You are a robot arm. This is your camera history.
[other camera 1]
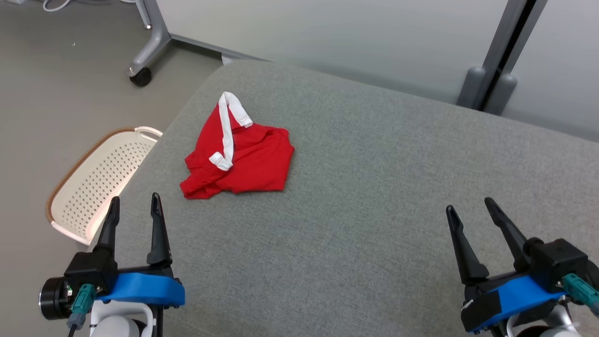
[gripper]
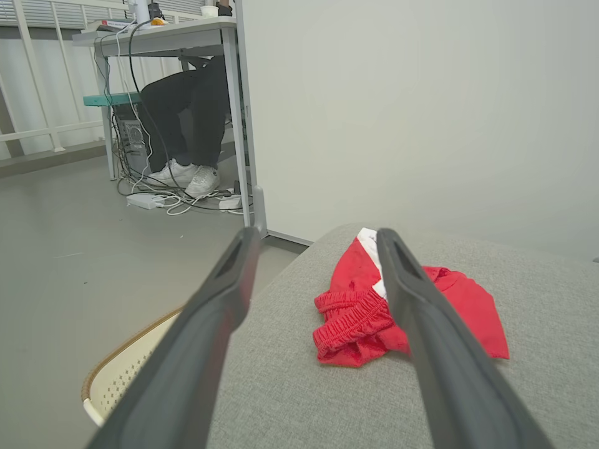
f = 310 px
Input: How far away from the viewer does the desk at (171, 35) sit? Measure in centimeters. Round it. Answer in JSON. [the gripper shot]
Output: {"value_cm": 102}
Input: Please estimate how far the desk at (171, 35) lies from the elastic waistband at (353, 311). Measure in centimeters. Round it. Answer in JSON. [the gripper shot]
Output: {"value_cm": 114}
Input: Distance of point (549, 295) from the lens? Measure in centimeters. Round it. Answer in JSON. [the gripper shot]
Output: {"value_cm": 31}
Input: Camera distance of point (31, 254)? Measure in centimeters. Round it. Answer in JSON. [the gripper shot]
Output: {"value_cm": 125}
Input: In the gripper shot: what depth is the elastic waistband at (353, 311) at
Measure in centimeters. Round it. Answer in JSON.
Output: {"value_cm": 28}
